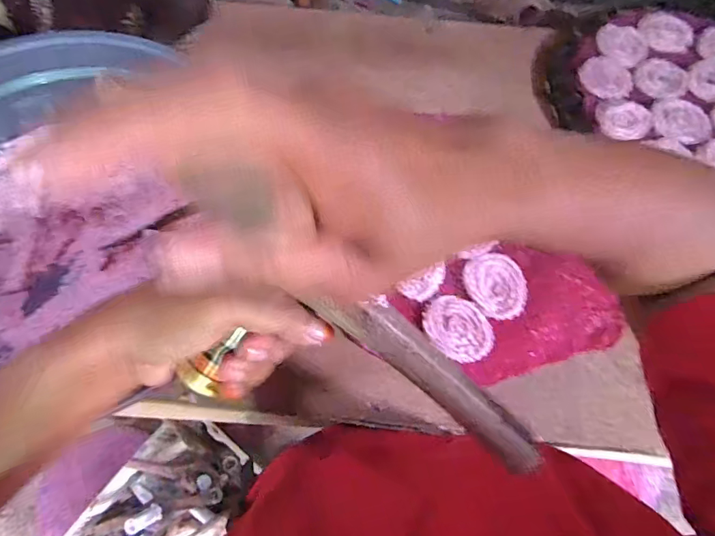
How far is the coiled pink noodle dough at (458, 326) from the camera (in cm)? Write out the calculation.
Endpoints: (433, 299), (485, 358)
Physical span ≈ 9.4 cm
Apparent span = √((485 − 433)² + (358 − 299)²) = 79 px
Focal length ≈ 460 px
Distance from the camera = focal length × physical span ÷ apparent span = 460 × 9.4 ÷ 79 = 54.7 cm
